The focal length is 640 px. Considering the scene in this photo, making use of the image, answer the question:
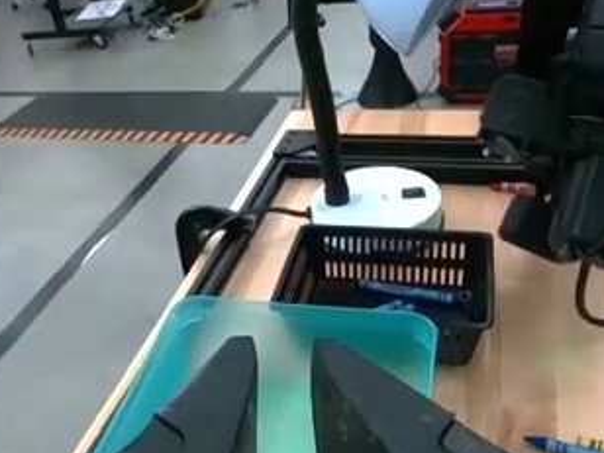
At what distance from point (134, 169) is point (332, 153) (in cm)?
218.9

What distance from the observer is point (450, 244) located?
1.732 feet

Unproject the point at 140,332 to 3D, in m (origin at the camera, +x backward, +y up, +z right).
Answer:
(-1.788, -0.307, -0.470)

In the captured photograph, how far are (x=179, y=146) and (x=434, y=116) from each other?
6.895 ft

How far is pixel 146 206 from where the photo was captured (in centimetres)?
239.0

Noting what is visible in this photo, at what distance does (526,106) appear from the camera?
504 mm

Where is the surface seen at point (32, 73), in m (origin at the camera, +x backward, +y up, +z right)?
(-3.799, 0.948, -1.670)

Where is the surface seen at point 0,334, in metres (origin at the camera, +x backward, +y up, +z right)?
(-1.840, -0.330, -0.923)

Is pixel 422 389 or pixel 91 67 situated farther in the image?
pixel 91 67

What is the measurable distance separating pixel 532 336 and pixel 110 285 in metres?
1.693

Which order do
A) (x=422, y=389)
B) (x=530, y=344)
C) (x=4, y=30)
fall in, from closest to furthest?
(x=422, y=389) < (x=530, y=344) < (x=4, y=30)

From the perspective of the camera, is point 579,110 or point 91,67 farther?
point 91,67

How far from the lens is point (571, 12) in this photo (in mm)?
905

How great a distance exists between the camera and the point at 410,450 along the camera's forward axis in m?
0.068

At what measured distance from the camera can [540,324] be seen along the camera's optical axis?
0.505 m

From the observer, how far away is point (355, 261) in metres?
0.553

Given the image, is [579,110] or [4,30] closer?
[579,110]

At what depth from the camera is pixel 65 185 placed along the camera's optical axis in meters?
2.598

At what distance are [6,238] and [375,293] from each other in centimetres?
211.8

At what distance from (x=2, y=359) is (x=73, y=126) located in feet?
5.420

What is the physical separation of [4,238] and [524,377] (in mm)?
2246

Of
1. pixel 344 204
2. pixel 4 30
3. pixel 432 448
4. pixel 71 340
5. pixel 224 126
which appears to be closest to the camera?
pixel 432 448

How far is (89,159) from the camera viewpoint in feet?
9.087
